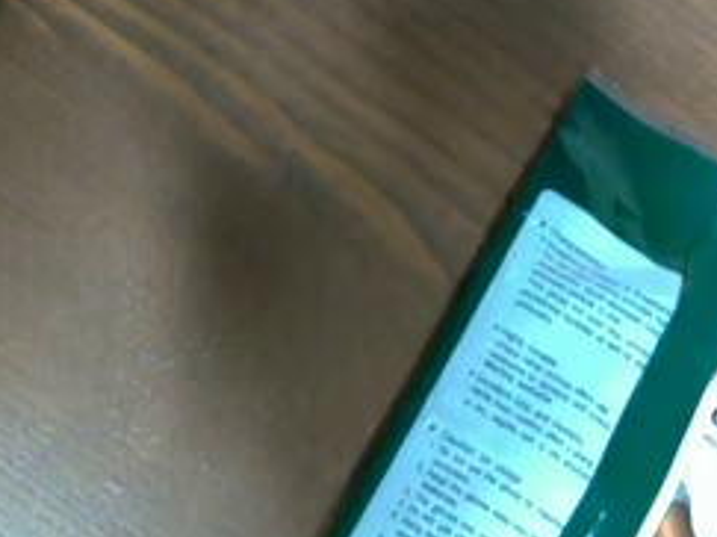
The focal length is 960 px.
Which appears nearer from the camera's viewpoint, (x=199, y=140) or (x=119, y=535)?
(x=119, y=535)

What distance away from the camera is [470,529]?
263mm

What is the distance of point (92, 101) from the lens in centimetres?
27.7

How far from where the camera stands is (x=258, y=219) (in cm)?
28.1

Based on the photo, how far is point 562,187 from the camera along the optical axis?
0.967ft

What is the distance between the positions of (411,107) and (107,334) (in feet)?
0.38

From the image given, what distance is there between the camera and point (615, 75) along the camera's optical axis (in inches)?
12.32

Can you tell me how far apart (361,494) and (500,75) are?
0.448ft

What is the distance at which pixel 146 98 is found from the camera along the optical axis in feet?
0.92

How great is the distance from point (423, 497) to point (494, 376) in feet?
0.13

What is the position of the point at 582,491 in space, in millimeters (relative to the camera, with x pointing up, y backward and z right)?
(-61, -271, 61)

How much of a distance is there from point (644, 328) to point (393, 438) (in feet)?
0.27

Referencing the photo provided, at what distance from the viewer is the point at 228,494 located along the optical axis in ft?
0.88

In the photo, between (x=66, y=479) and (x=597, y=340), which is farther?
(x=597, y=340)

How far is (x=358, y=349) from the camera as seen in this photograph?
0.28 meters

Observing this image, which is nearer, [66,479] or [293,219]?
[66,479]

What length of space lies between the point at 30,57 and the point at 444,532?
0.18 m

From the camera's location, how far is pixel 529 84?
0.31 metres

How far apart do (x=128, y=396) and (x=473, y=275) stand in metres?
0.11

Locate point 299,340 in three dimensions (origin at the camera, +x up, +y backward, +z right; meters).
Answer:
(-0.020, -0.278, -0.017)

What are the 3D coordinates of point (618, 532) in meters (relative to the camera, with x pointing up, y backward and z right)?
(-0.072, -0.271, 0.071)
